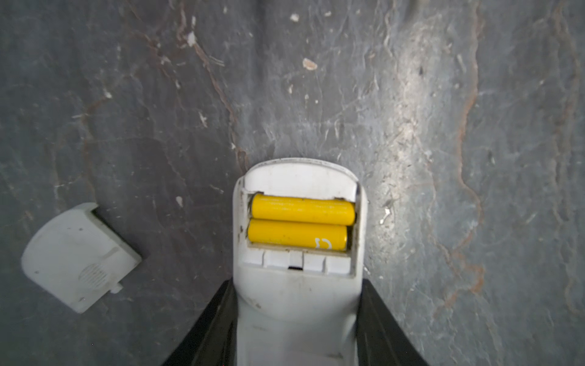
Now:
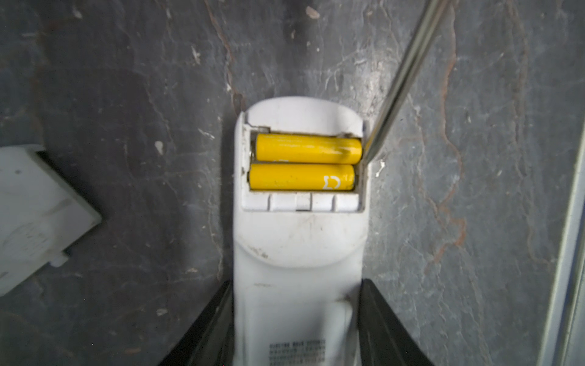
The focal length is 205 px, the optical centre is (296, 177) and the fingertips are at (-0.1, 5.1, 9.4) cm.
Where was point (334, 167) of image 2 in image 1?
[327, 227]
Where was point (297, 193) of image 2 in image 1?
[290, 252]
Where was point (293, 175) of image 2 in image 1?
[286, 234]
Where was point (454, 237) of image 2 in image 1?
[470, 284]
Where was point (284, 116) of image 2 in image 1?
[276, 182]
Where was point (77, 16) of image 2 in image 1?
[108, 97]
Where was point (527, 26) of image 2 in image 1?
[580, 43]
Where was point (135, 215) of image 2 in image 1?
[166, 256]
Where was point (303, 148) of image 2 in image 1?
[294, 211]
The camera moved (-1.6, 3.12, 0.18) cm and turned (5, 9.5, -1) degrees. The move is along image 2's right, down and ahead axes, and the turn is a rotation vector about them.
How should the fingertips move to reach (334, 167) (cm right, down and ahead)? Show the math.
Match in image 1: (327, 227)
Lens distortion: small
With the camera's turn undone = (327, 227) rotated by (-5, -9.5, 1) degrees = (292, 246)
Disparity in y = 246 - 167 = 79 px
Pixels from centre = 246 - 177 = 69 px
Depth = (focal length * move down - pixels from centre * move ahead) / disparity = (205 * 3.12 - 69 * 0.18) / 79 = (639.6 - 12.42) / 79 = 627.18 / 79 = 7.9 cm
Right of the camera = (x - centre x) * depth / focal length = (334 - 296) * 7.9 / 205 = 1.5 cm
Down from the camera = (y - centre y) * depth / focal length = (167 - 177) * 7.9 / 205 = -0.4 cm
From the fingertips = (right, down, depth) - fingertips = (1.5, -0.4, 7.9) - (-0.1, 5.1, 9.4) = (1.6, -5.5, -1.5) cm
Would the fingertips close on that exact spot? no
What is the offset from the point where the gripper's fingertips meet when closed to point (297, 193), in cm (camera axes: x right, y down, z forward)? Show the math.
Match in image 1: (290, 252)
Lens distortion: small
With the camera's turn undone = (290, 252) rotated by (-5, -9.5, 1) degrees = (253, 274)
Disparity in y = 274 - 193 = 81 px
Pixels from centre = 274 - 177 = 97 px
Depth = (focal length * move down - pixels from centre * move ahead) / disparity = (205 * 3.12 - 97 * 0.18) / 81 = (639.6 - 17.46) / 81 = 622.14 / 81 = 7.7 cm
Right of the camera = (x - centre x) * depth / focal length = (297 - 296) * 7.7 / 205 = 0.0 cm
Down from the camera = (y - centre y) * depth / focal length = (193 - 177) * 7.7 / 205 = 0.6 cm
From the fingertips = (right, down, depth) - fingertips = (0.0, 0.6, 7.7) - (-0.1, 5.1, 9.4) = (0.1, -4.5, -1.7) cm
Would the fingertips close on that exact spot? no
